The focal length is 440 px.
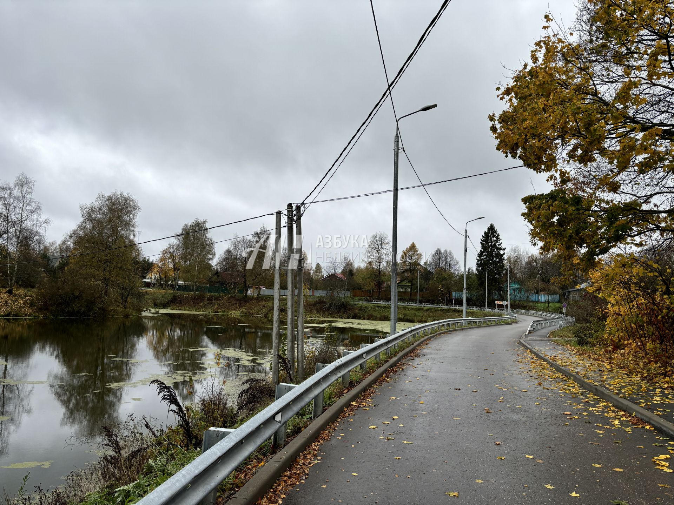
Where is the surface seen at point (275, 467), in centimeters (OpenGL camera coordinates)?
(-60, -210, -432)

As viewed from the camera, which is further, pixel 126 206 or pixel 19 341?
pixel 126 206

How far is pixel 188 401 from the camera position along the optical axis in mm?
12719

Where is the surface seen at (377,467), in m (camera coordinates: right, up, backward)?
(0.43, -2.31, -4.77)

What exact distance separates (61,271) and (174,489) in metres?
52.9

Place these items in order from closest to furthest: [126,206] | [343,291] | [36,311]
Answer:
[36,311] → [126,206] → [343,291]

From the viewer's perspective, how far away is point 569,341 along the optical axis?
21266 mm

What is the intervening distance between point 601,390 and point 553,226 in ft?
11.1

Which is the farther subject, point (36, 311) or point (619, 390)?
point (36, 311)

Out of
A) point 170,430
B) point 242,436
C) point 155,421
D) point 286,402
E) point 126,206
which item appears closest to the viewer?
point 242,436

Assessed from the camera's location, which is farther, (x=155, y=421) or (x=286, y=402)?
(x=155, y=421)

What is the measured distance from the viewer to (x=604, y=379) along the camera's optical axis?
10055 mm

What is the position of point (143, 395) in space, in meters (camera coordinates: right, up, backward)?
(-6.06, -4.50, -13.92)

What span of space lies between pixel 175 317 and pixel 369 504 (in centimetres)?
4962

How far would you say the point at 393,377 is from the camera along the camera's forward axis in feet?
35.4

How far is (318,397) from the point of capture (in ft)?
21.5

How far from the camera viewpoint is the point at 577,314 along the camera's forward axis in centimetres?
2377

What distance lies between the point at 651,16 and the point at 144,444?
40.6 feet

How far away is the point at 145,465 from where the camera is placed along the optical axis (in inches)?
255

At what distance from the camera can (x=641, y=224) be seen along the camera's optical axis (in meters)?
9.16

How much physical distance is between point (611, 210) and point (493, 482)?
6654mm

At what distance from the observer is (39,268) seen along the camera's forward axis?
153 ft

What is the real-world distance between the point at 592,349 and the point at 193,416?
1453 cm
